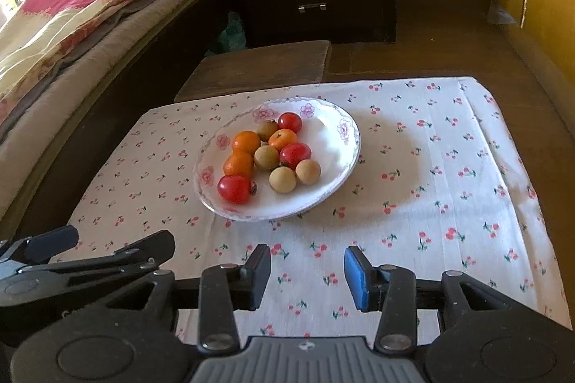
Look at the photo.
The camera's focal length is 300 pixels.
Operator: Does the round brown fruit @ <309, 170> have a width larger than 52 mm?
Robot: no
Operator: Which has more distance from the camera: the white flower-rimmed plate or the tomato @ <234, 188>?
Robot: the white flower-rimmed plate
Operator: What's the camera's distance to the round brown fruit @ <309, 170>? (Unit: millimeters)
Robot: 295 mm
